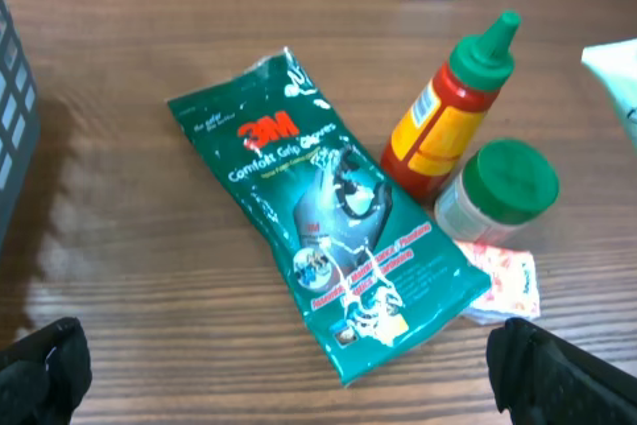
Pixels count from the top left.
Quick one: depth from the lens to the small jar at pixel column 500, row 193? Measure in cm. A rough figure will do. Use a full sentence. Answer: In this image, the depth of the small jar at pixel column 500, row 193 is roughly 31 centimeters.
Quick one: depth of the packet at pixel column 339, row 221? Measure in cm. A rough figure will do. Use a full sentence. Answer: In this image, the depth of the packet at pixel column 339, row 221 is roughly 35 centimeters.
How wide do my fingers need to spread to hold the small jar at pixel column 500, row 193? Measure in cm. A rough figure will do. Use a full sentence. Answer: To grasp the small jar at pixel column 500, row 193, the gripper must open about 6 centimeters.
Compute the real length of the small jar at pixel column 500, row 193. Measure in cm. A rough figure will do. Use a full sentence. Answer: The real-world length of the small jar at pixel column 500, row 193 comes to approximately 9 centimeters.
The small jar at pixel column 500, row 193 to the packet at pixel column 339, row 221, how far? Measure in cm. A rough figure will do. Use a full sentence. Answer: A string stretched from the small jar at pixel column 500, row 193 to the packet at pixel column 339, row 221 would measure 12 centimeters.
